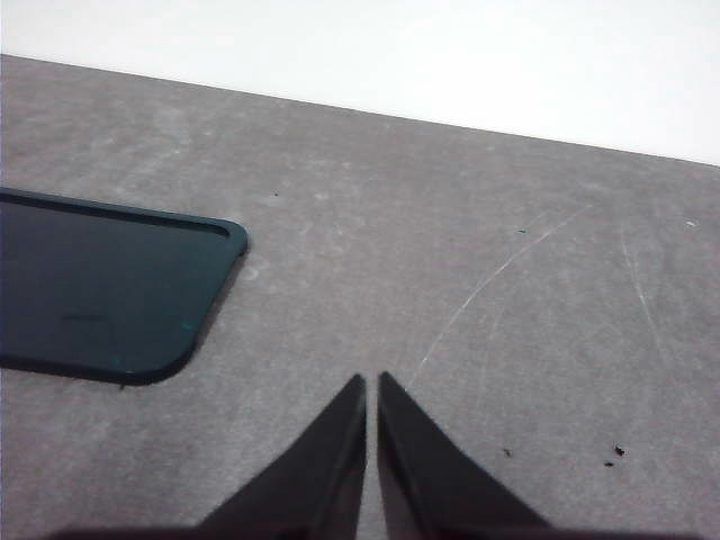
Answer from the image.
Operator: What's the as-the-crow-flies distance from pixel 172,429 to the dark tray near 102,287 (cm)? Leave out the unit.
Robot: 11.9
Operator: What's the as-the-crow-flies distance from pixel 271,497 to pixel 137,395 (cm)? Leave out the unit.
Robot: 20.7
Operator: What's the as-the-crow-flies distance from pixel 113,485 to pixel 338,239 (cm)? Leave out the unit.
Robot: 23.5
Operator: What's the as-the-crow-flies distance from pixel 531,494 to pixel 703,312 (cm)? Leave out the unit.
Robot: 24.4
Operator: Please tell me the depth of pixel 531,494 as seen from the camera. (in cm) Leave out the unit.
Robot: 23.5
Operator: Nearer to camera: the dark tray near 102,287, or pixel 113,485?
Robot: pixel 113,485
